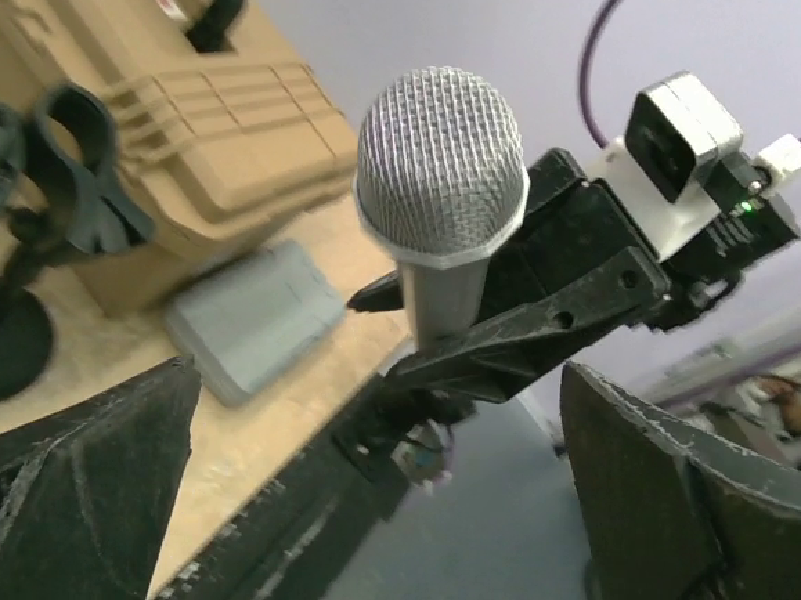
Distance from the claw tips to the microphone near (x=440, y=181) is estimated at 5.0 centimetres.
The Euclidean distance from the gripper fingertips to the beige hard case near (x=25, y=11) is 43.5 centimetres.
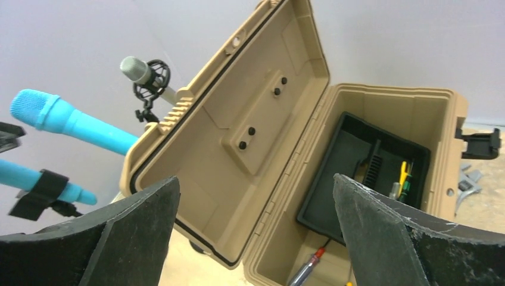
Distance from the claw tips to the blue microphone near (x=39, y=108) is estimated at 31.3 centimetres.
The Euclidean distance from the gripper fingertips to the tan case near (x=244, y=186) is 25.5 centimetres.
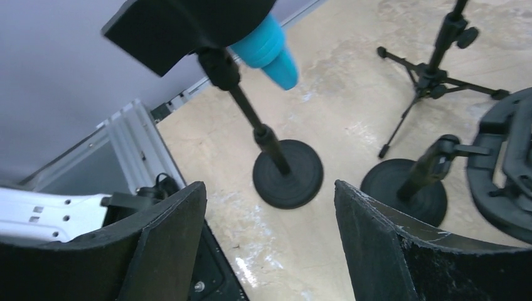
Distance from the claw tips to the small stand near (x=392, y=184) is estimated at 27.8 centimetres.
The Euclidean distance from the gripper fingertips to the blue microphone near (x=261, y=49) is 8.8 centimetres.
